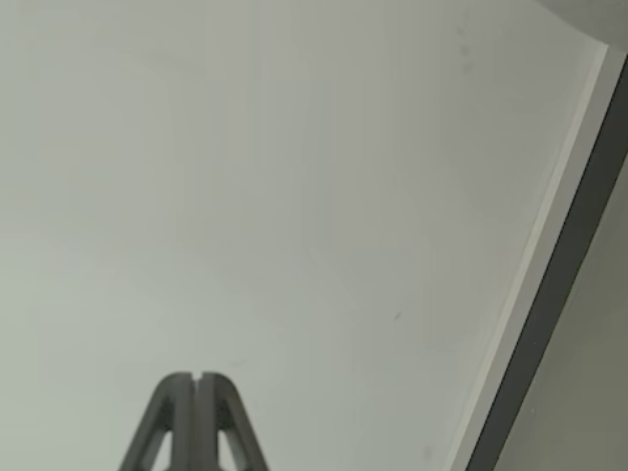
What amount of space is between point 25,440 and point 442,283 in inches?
20.83

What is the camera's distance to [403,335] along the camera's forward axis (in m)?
0.758

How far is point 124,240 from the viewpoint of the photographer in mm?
650

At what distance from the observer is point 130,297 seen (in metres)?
0.673

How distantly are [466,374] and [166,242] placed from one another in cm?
39.9

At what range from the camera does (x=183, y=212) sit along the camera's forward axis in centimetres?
65.4

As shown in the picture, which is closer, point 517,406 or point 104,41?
point 104,41

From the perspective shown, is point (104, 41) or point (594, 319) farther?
point (594, 319)

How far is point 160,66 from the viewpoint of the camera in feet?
1.975

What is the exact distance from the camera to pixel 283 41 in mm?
620

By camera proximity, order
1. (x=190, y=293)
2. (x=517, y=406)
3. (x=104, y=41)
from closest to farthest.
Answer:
(x=104, y=41) → (x=190, y=293) → (x=517, y=406)

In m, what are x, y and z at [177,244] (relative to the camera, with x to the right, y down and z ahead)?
(-0.145, 0.008, 0.664)

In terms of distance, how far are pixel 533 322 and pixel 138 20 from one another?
532 mm

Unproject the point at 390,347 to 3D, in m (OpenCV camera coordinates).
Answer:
(0.088, 0.132, 0.760)

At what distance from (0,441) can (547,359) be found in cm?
67.5

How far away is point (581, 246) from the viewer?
752 millimetres

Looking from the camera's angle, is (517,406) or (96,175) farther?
(517,406)

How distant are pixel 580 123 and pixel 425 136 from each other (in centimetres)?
15.3

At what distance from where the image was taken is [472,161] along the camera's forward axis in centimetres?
70.0

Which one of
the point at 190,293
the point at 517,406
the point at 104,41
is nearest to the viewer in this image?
the point at 104,41

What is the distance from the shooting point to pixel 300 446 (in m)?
0.788

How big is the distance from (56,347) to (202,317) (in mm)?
170

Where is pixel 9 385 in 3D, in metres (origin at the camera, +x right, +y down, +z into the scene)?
(-0.353, 0.169, 0.677)
